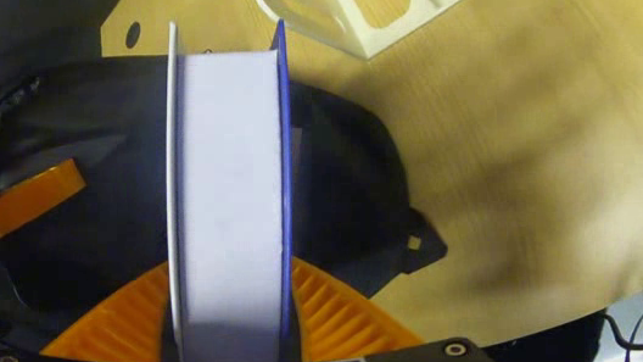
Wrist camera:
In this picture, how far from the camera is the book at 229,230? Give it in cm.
11.0
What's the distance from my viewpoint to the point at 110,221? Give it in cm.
25.3
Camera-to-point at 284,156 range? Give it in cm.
11.1
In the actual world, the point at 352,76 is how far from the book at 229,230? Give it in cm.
27.2
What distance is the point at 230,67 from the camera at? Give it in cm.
10.8
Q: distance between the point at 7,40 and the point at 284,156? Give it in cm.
81.9
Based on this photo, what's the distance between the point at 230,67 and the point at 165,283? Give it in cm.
8.4
